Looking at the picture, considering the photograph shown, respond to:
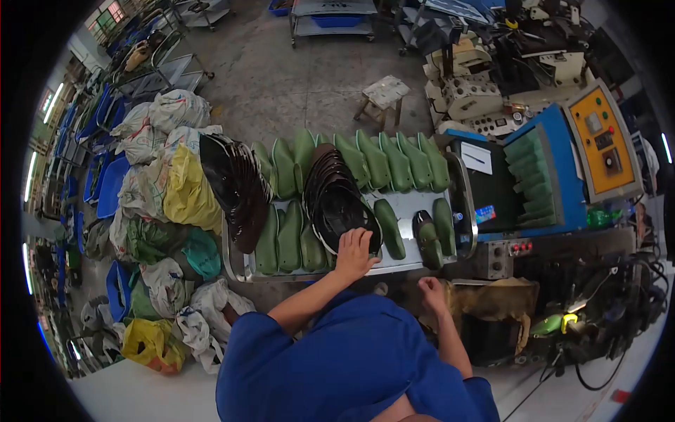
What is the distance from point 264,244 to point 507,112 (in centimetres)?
163.0

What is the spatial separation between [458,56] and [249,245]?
1.609 m

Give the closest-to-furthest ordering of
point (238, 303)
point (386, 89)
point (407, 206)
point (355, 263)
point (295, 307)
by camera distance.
point (295, 307)
point (355, 263)
point (407, 206)
point (238, 303)
point (386, 89)

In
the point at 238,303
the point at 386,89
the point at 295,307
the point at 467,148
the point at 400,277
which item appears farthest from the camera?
the point at 400,277

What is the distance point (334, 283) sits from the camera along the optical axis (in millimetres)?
583

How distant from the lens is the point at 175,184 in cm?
88.5

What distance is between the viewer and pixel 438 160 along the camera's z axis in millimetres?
796

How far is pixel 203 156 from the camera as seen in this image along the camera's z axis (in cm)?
55.3

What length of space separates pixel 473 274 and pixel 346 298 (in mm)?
841

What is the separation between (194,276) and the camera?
126.3 cm

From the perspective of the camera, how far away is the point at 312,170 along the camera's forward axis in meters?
0.640

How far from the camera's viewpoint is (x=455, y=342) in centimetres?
47.1

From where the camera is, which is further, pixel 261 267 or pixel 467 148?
pixel 467 148

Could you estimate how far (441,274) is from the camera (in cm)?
147.8

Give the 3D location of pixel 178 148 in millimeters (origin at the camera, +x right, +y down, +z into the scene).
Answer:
(-1049, -390, 942)

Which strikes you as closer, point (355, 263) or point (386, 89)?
point (355, 263)

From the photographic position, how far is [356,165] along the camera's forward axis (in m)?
0.751

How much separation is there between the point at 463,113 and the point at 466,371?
58.37 inches

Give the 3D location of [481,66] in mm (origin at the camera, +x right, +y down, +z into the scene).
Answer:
(925, -1050, 1071)

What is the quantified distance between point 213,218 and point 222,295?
0.538m

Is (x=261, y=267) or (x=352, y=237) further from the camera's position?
(x=261, y=267)

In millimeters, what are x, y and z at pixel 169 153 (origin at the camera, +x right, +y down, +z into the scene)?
(-1462, -480, 1214)

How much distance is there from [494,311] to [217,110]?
8.781 feet
